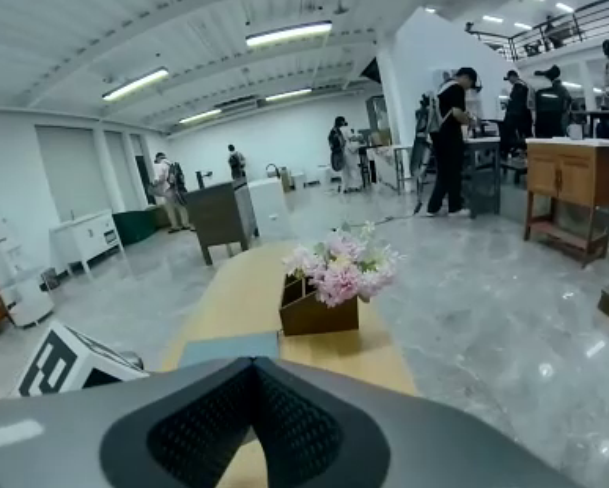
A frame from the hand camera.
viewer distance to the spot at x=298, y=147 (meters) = 4.8
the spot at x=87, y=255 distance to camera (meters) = 2.6
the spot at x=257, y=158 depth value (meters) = 4.7
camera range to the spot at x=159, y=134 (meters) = 4.2
